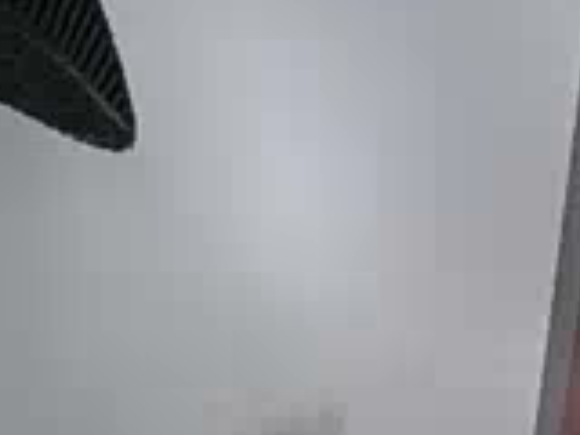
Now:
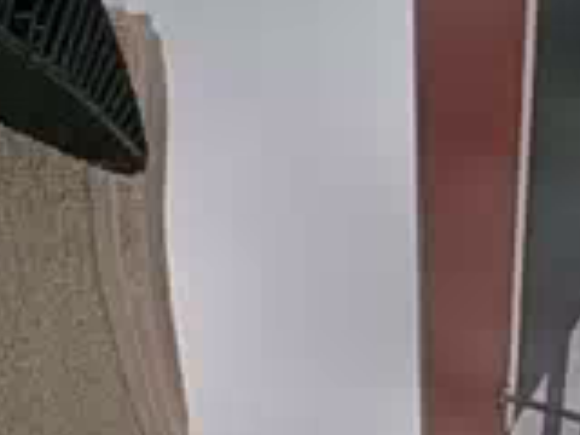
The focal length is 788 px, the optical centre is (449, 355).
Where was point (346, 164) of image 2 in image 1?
[496, 135]
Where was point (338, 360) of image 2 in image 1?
[461, 328]
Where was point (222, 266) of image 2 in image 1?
[352, 230]
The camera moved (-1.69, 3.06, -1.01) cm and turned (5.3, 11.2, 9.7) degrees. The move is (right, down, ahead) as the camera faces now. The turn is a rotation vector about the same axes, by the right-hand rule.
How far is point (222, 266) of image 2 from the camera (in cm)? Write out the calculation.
Same point in image 1: (352, 230)
Lens distortion: small
With the camera's turn undone = (352, 230) rotated by (-5.3, -11.2, -9.7) degrees = (177, 332)
Shift in y = 332 - 266 = 66 px
Pixels from centre = 332 - 355 = -23 px
Depth = (focal length * move down - pixels from centre * move ahead) / shift = (788 * 3.06 - (-23) * (-1.01)) / 66 = (2411.28 - 23.23) / 66 = 2388.05 / 66 = 36.2 cm
